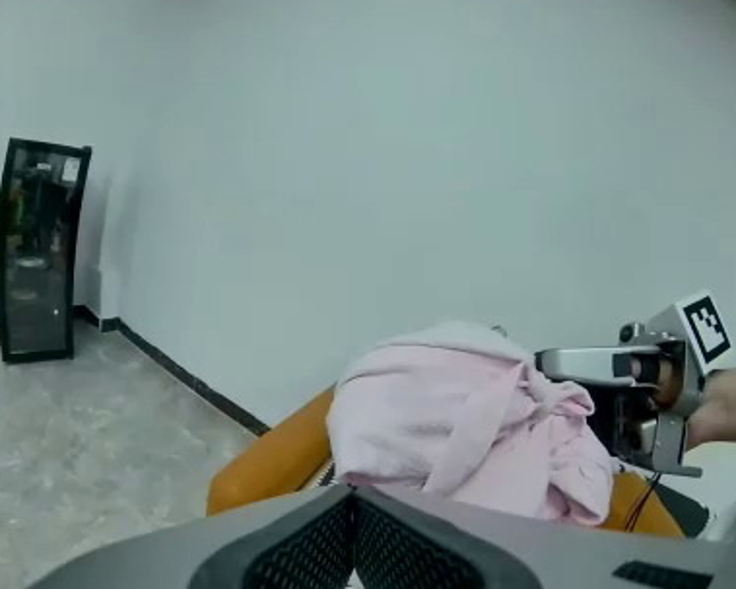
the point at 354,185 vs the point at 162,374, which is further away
The point at 162,374, I'd say.
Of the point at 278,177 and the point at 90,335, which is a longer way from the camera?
The point at 90,335, I'd say.
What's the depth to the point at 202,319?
Maybe 117.6 centimetres.
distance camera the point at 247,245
Around 109.1 centimetres.
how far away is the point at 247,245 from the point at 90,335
I get 114.7 centimetres.
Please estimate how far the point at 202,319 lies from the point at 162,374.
roughly 41.5 centimetres
